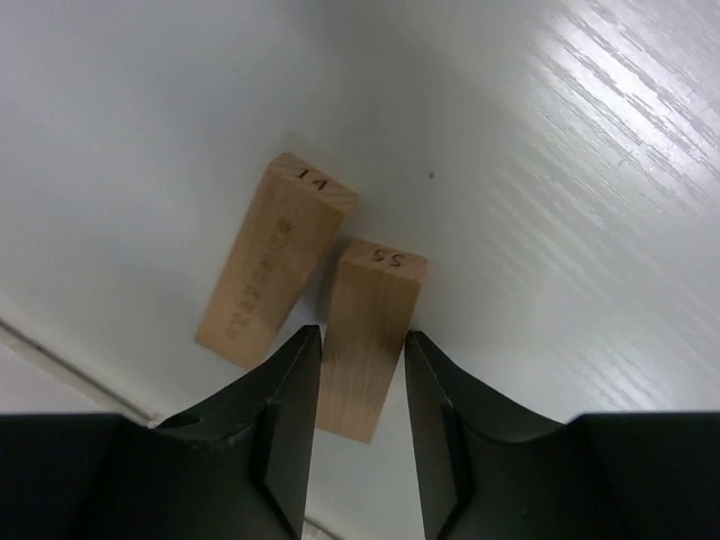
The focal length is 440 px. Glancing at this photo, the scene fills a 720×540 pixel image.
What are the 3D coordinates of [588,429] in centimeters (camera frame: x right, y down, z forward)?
(1.6, 1.1, 3.3)

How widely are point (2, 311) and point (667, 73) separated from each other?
0.822 feet

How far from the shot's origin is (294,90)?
11.7 cm

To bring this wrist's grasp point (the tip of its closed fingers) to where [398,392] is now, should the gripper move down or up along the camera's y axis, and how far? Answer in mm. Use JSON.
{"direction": "down", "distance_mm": 22}

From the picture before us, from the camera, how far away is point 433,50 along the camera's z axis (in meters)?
0.105

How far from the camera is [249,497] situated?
6.1 cm

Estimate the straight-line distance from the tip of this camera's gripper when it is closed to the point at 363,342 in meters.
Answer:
0.013

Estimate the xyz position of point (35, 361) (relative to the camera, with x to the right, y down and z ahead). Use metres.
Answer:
(-0.145, 0.038, 0.190)

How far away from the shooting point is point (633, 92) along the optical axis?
10.1 centimetres

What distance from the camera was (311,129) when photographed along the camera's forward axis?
0.399 feet

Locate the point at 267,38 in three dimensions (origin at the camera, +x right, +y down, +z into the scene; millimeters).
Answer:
(-26, -60, 112)

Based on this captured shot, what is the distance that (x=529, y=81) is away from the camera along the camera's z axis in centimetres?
10.4

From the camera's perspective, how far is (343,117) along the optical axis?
118 mm

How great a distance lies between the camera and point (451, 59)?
0.106 meters

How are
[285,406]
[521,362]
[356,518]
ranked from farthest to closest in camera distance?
[356,518]
[521,362]
[285,406]

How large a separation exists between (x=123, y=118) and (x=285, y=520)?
0.120 meters

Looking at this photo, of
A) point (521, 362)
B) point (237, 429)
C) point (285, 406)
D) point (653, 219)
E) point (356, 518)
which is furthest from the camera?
point (356, 518)

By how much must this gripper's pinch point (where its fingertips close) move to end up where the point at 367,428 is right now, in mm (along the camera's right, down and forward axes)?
(2, 31, 4)

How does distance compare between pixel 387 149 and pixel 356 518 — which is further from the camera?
pixel 356 518

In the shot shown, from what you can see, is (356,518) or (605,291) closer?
(605,291)

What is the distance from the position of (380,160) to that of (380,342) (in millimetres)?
54

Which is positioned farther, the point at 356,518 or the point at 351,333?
the point at 356,518

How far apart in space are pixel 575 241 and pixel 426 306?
48mm

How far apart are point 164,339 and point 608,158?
6.52 inches

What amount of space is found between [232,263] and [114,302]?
0.231 ft

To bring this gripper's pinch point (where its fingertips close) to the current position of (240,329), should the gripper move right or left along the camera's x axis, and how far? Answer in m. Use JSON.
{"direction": "left", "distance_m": 0.040}

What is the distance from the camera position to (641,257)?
0.392ft
